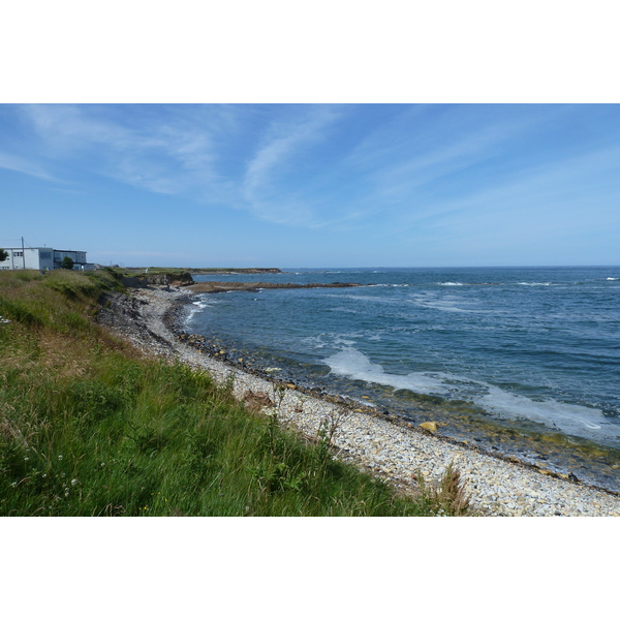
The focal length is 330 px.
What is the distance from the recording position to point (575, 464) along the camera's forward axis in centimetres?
950

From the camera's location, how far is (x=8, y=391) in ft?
14.6

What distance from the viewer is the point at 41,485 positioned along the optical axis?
9.73 ft

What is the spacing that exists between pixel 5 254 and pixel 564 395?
66.9m

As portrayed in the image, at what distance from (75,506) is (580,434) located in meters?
14.0

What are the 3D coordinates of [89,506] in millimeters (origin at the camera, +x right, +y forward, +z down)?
(-1909, 2875, 1704)

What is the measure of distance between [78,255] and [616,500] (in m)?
83.4

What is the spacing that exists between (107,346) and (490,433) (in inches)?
510

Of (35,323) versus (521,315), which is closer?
(35,323)

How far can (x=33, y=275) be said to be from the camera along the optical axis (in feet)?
91.9

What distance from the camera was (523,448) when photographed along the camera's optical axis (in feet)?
33.7

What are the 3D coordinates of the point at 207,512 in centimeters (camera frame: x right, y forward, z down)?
(-94, 305, 185)

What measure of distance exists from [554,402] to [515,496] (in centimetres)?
833

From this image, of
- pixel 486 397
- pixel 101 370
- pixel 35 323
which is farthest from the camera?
pixel 486 397

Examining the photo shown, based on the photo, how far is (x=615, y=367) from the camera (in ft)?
59.1

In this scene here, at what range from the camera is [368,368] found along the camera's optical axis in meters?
18.3

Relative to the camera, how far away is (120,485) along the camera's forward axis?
3166 millimetres

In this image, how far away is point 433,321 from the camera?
109 feet

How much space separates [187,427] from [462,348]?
2133cm

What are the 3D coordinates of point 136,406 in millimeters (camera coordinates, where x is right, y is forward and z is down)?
(-2855, 5480, 1594)

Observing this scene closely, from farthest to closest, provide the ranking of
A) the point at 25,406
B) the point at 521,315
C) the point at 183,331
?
the point at 521,315, the point at 183,331, the point at 25,406

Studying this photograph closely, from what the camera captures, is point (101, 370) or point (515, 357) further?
point (515, 357)

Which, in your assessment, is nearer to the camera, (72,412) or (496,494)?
(72,412)
